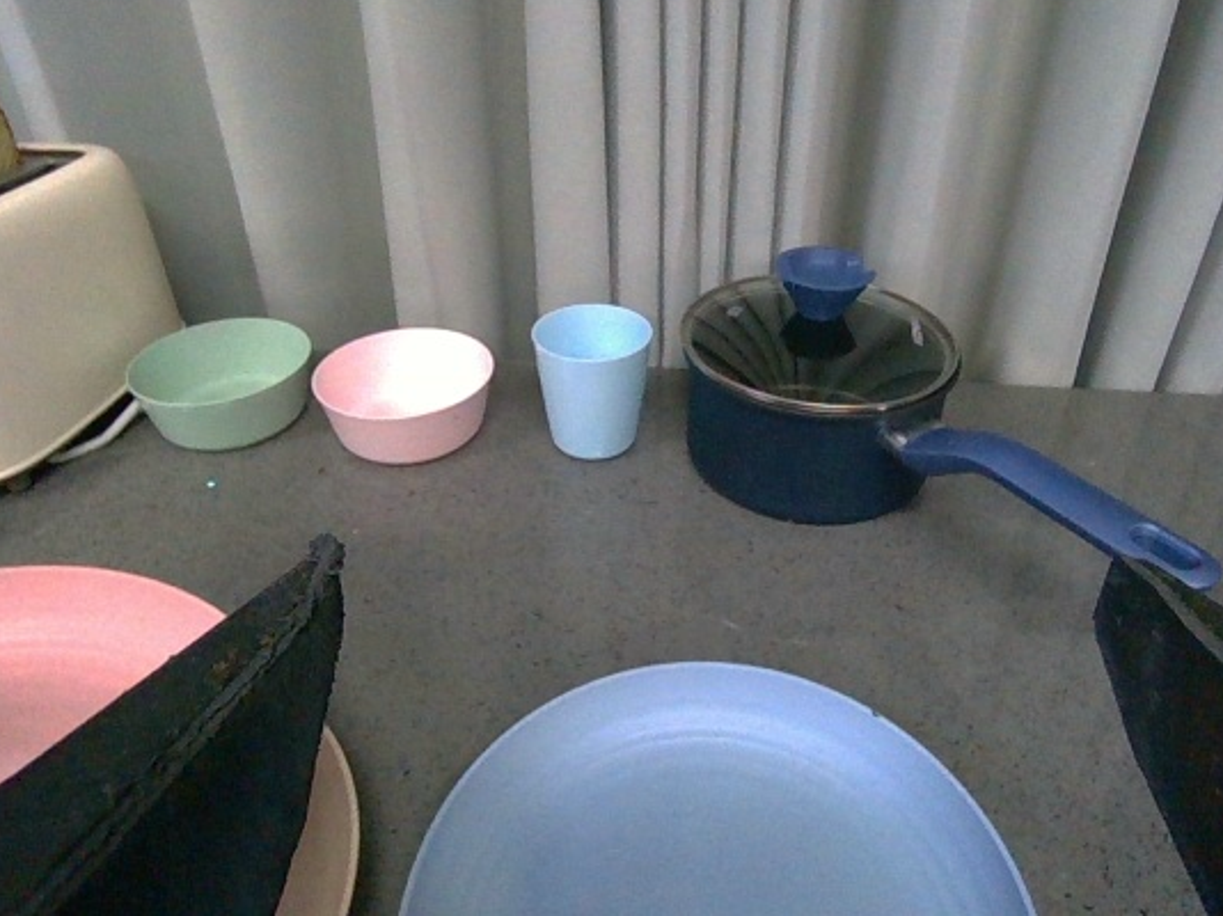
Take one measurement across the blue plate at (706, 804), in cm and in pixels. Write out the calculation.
Physical span: about 20.0 cm
Opposite edges: (452, 788), (965, 788)
Span in pixels = 965 - 452 = 513 px
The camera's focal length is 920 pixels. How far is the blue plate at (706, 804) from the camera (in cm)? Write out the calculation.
Distance from the camera = focal length * physical span / span in pixels = 920 * 20.0 / 513 = 35.9 cm
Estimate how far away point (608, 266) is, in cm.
65.6
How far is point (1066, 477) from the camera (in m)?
0.422
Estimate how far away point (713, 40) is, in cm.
56.0
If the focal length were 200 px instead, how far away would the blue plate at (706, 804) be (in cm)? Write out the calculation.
Distance from the camera = focal length * physical span / span in pixels = 200 * 20.0 / 513 = 7.8 cm
